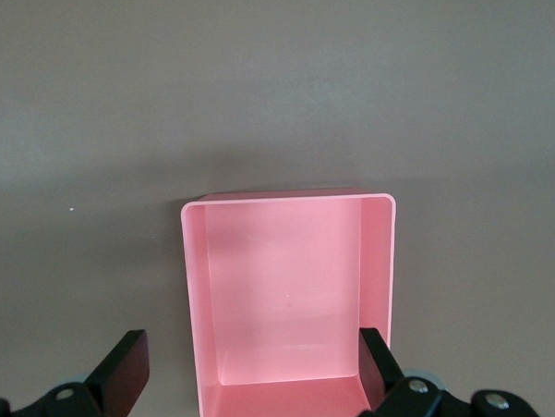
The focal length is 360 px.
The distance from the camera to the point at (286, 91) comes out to 0.46 metres.
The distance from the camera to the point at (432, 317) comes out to 0.54 metres.
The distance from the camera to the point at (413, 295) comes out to 0.53 metres.
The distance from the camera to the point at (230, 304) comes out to 0.52 metres.
